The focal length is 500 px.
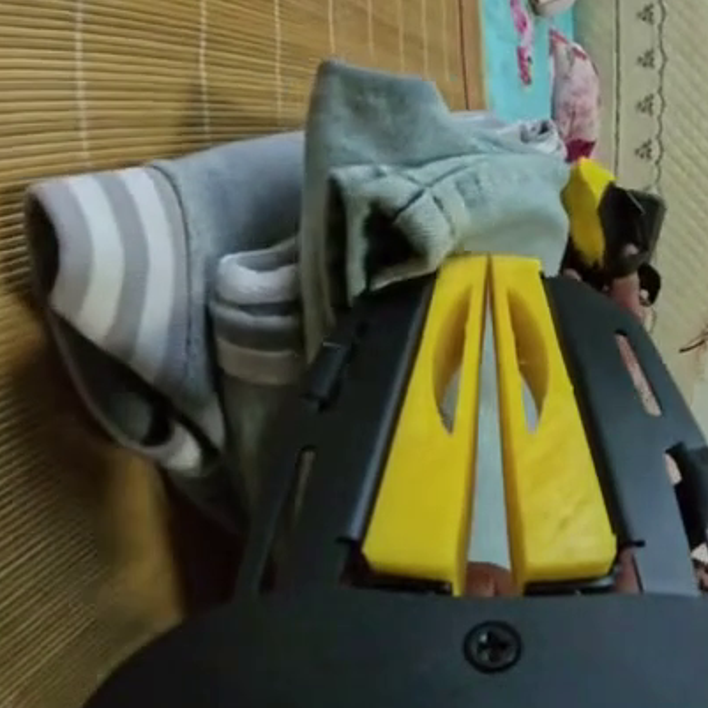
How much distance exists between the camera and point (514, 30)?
2.371 ft

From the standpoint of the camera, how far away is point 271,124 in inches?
10.14

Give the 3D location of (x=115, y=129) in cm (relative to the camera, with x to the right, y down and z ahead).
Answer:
(-9.7, -8.2, 17.4)

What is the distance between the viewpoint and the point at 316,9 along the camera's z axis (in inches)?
10.80

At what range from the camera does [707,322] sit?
69.50 inches

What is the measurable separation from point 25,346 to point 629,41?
1.99 metres

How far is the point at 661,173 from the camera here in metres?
1.56

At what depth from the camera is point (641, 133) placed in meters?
1.52

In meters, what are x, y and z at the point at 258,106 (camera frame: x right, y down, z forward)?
(-0.056, -0.129, 0.247)

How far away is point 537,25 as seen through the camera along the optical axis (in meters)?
0.91

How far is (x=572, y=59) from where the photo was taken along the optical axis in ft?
3.49

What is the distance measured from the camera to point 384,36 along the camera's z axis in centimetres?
35.5

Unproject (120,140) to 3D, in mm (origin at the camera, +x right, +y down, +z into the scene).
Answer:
(-96, -79, 178)
